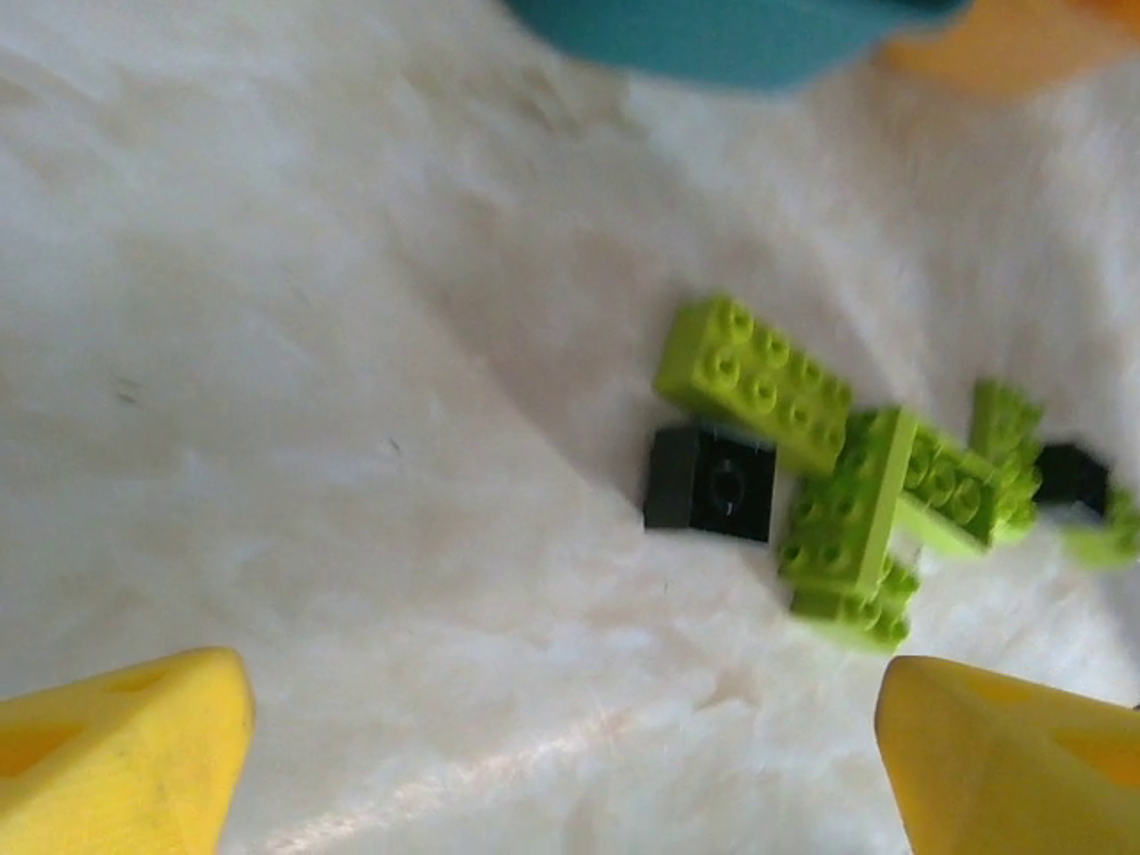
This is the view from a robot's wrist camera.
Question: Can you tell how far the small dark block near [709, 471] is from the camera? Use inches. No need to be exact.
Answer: 8 in from the camera.

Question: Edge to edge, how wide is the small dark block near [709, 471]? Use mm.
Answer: I'd say 36 mm.

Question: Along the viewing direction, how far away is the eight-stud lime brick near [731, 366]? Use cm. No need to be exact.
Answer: It's about 21 cm away.

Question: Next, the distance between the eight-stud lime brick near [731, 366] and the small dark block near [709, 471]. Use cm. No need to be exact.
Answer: Somewhere around 3 cm.

